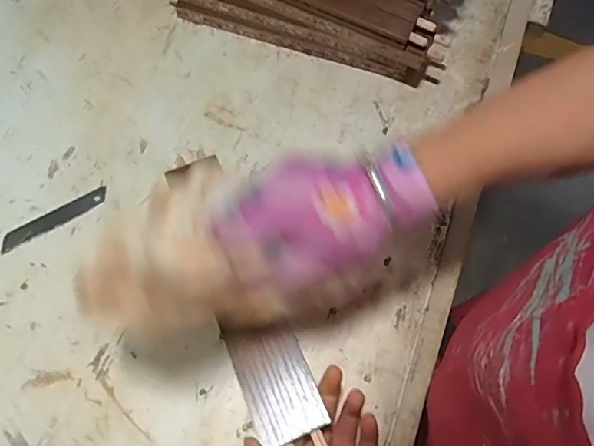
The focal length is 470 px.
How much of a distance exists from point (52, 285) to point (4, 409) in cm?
10.1

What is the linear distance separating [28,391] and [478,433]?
339 mm

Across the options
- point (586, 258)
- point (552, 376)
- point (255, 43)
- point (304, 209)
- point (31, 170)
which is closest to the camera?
point (552, 376)

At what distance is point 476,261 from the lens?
132.4 cm

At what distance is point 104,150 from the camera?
464 mm

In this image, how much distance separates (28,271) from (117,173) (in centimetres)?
11.5

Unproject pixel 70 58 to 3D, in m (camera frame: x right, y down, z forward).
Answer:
(-0.238, -0.173, 0.508)

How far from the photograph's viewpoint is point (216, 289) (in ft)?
0.920

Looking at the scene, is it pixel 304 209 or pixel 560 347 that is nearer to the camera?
pixel 560 347

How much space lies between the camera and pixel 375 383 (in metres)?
0.387

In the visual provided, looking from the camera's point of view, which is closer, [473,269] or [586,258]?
[586,258]

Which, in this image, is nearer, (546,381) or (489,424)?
(546,381)

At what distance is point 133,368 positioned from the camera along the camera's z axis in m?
0.389

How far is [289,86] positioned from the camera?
0.499 metres

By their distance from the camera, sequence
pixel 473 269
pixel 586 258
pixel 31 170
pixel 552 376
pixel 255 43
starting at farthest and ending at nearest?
1. pixel 473 269
2. pixel 255 43
3. pixel 31 170
4. pixel 586 258
5. pixel 552 376

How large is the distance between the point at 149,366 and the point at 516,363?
0.290 m

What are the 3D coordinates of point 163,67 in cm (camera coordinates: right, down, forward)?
(-14.1, -16.3, 50.3)

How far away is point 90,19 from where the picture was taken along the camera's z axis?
529 mm

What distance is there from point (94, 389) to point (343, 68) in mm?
387

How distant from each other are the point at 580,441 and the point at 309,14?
43.4 cm

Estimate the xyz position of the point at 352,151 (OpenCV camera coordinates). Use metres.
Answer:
(0.056, -0.071, 0.471)

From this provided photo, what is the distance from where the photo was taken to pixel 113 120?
47.6 cm

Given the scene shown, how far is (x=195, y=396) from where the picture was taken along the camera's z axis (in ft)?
1.255
